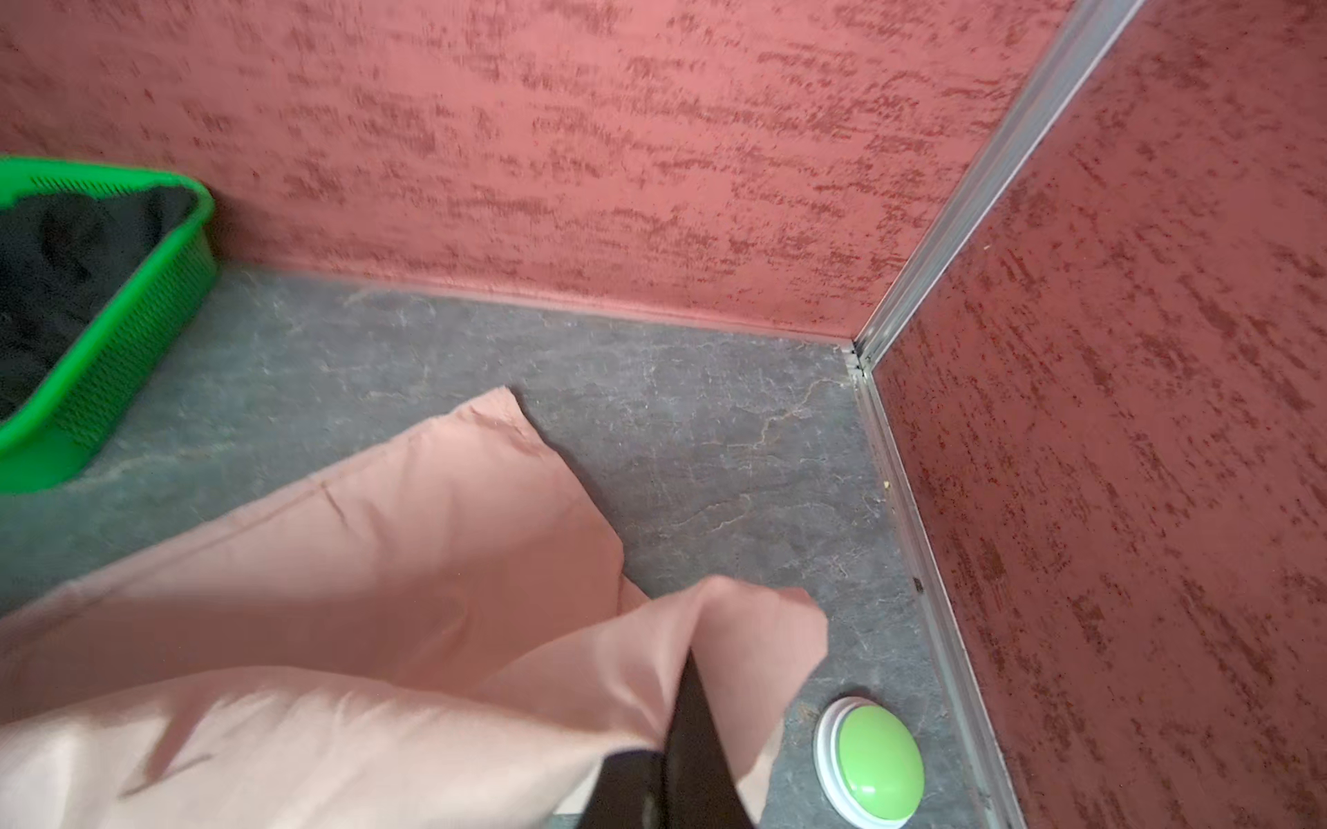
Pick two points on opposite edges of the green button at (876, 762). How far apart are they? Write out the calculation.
Physical span ≈ 8.5 cm
Endpoints: (814, 762), (923, 762)
Span in the image = 923 − 814 = 109 px
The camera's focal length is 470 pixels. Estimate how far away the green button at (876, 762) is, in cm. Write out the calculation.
Depth = focal length × physical span ÷ span in the image = 470 × 8.5 ÷ 109 = 36.7 cm
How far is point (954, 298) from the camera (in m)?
0.587
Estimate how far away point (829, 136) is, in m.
0.509
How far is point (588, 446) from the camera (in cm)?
53.8
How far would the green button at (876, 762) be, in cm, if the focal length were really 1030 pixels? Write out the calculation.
Depth = focal length × physical span ÷ span in the image = 1030 × 8.5 ÷ 109 = 80.3 cm
